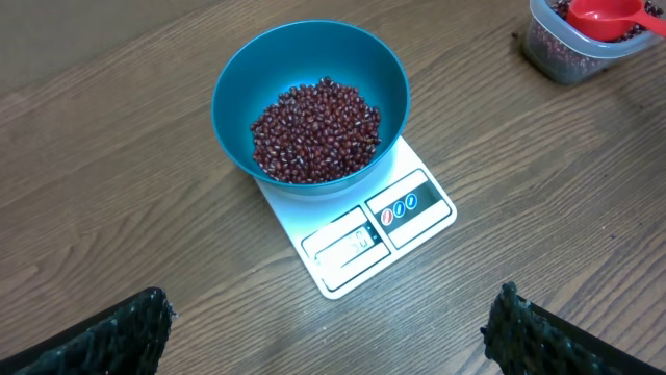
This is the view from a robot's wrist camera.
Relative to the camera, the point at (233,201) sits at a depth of 36 centimeters.
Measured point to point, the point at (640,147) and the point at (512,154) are 13 centimeters apart.
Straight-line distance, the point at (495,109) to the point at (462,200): 12 centimeters.
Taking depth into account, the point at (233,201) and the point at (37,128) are 28 centimeters apart.
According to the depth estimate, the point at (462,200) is 35 centimeters from the camera.
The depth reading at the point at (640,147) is 36 centimeters.
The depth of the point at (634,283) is 31 centimeters.
